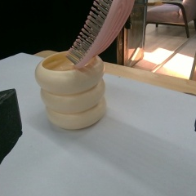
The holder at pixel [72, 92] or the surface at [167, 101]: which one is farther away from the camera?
the surface at [167, 101]

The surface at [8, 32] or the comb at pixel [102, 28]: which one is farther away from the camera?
the surface at [8, 32]

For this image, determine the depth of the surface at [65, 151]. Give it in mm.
244 millimeters

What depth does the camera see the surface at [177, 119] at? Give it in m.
0.28 meters

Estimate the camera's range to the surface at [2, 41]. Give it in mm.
1159 millimeters

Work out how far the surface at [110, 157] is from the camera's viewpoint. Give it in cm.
23 centimeters

